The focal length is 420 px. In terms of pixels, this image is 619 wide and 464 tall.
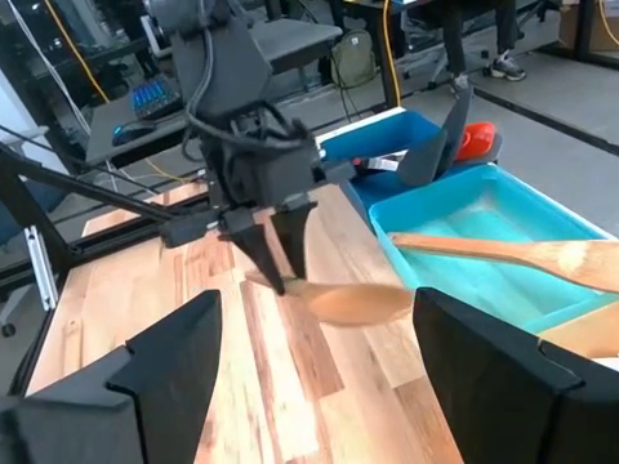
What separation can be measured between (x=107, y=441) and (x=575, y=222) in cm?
55.0

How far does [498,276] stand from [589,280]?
0.13 m

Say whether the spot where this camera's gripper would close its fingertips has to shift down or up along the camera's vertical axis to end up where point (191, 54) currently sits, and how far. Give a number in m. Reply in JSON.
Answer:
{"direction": "up", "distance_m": 0.137}

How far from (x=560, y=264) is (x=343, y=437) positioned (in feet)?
0.85

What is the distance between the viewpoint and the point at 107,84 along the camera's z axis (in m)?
3.27

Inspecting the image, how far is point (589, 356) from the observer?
39.2 centimetres

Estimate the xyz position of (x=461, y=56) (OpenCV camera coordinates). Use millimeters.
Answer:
(1013, -1182, 2852)

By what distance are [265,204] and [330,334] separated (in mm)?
235

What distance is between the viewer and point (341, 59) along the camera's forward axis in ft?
11.37

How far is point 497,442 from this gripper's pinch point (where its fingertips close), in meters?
0.05

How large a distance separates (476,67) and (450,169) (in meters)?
2.89

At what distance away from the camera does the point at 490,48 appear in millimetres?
3222

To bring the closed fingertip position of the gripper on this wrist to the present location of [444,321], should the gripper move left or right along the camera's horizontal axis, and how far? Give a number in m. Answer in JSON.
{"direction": "right", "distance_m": 0.025}

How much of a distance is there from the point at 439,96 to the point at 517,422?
310.1 centimetres

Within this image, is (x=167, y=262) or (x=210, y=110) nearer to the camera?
(x=210, y=110)

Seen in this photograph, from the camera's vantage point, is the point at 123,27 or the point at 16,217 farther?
the point at 123,27

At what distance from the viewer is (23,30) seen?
115.18 inches

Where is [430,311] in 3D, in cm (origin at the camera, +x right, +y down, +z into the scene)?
(2.8, 1.8, 9.8)

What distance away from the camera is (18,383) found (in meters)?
0.55

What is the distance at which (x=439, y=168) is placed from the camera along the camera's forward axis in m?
0.58

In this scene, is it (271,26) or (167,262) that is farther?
(271,26)

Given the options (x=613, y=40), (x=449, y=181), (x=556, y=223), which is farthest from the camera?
(x=613, y=40)

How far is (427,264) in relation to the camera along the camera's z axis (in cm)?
55.2

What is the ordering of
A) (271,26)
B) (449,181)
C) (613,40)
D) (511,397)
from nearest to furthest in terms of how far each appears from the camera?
(511,397) → (449,181) → (271,26) → (613,40)

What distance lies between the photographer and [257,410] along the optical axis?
0.44 m

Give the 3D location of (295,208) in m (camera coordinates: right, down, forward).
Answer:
(-0.012, -0.021, 0.364)

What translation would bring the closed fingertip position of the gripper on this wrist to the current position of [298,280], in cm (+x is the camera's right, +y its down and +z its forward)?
(-1.4, 2.2, 24.9)
